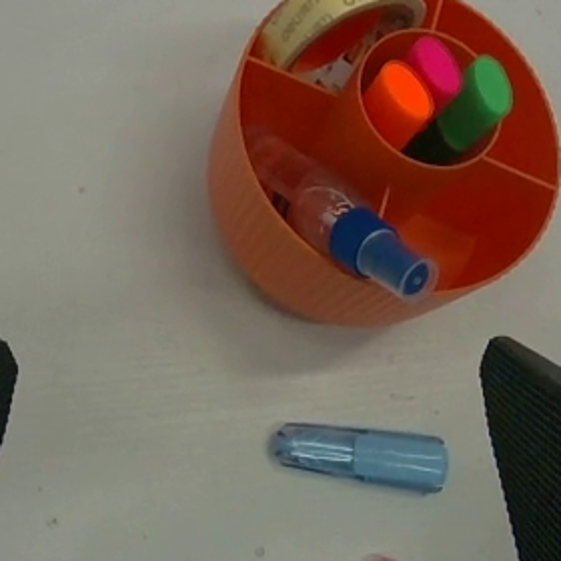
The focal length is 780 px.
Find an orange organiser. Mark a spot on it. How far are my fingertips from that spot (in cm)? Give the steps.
Where the fingertips would meet: at (237, 389), depth ≈ 14.8 cm
Orange organiser: at (475, 213), depth ≈ 36.6 cm
Ahead = object depth − fingertip depth = 36.6 − 14.8 = 21.8 cm
Right of the fingertips ≈ 9.9 cm
Down from the fingertips ≈ -4.6 cm
Distance = √(ahead² + right² + down²) = √(21.8² + 9.9² + (-4.6)²) = 24.4 cm
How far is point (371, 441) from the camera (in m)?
0.368
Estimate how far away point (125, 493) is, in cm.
34.5
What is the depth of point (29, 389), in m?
0.348
